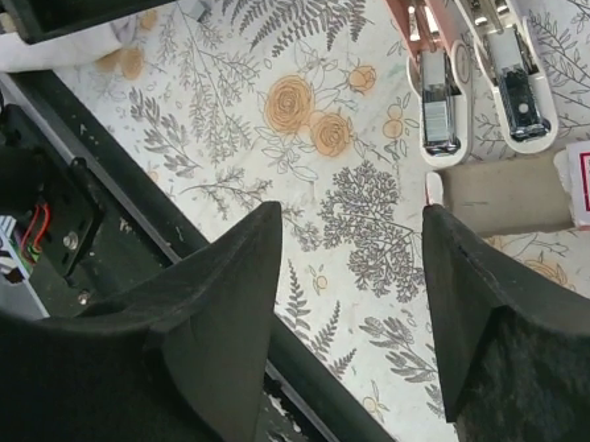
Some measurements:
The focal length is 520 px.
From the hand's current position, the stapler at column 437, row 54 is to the right.
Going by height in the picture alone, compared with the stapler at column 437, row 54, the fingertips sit lower.
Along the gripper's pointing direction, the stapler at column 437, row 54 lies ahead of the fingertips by 0.13 m.
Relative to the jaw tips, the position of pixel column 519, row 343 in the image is lower.
